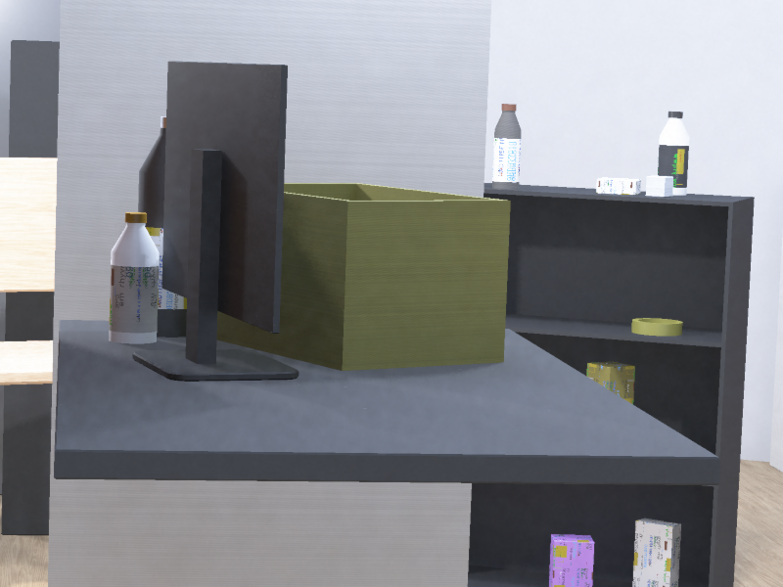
(1) please estimate depth for the bottle at [134, 284]
In cm, please. Digits only.
Solution: 304
(2) The monitor at [223, 213] is how far from the camera in cm? Digits only.
Solution: 277
(3) Report the depth value at pixel [489, 79]. In cm, please. Digits only.
Solution: 641
(4) Please verify whether the lens is less than 200 centimetres from pixel [118, 529]. True or false?
Solution: false
(5) From the camera, how far is pixel [278, 323] in cm? Digits only.
Solution: 258
(6) Looking at this photo, what's the depth of pixel [334, 418] in cm? Digits only.
Solution: 246
(7) Of pixel [133, 190] and pixel [64, 420], which lies nearer to the camera?
Solution: pixel [64, 420]
